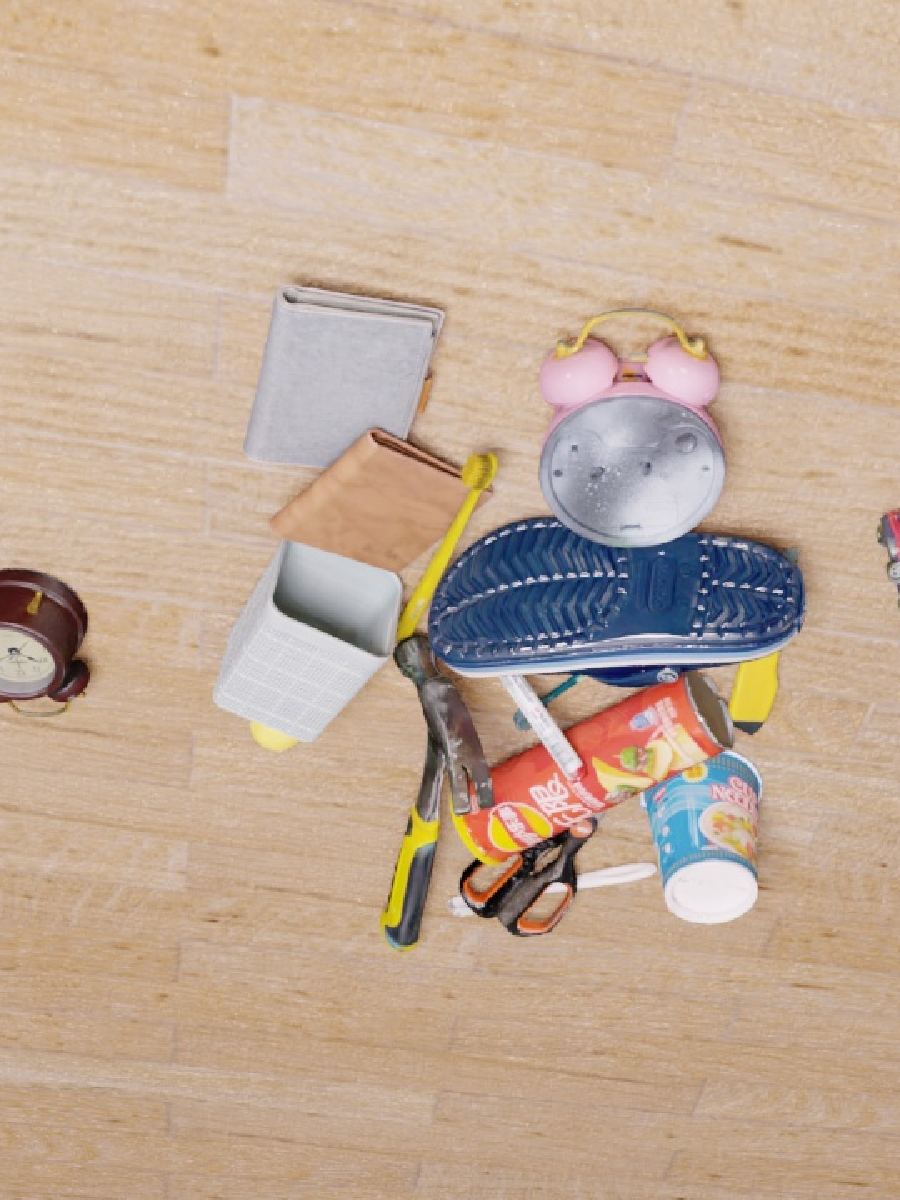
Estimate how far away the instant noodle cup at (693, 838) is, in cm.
117.2
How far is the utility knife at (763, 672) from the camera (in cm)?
110.8
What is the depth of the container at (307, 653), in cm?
104.9
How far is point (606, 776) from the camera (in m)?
1.109
